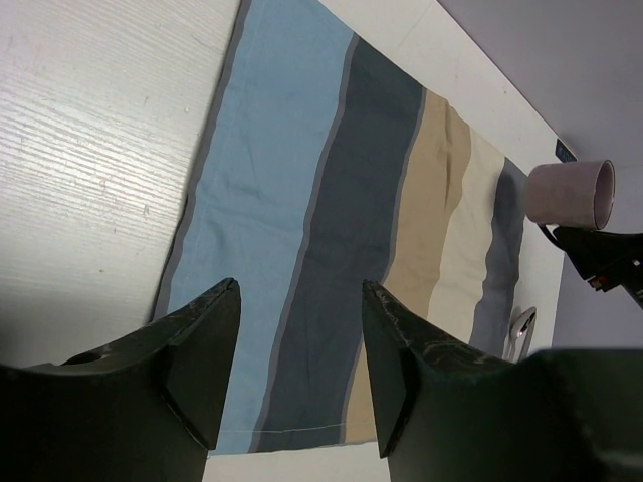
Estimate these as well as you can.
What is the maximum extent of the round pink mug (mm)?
Approximately 115 millimeters
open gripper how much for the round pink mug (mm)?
Approximately 81 millimeters
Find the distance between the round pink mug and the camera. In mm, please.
Approximately 488 millimeters
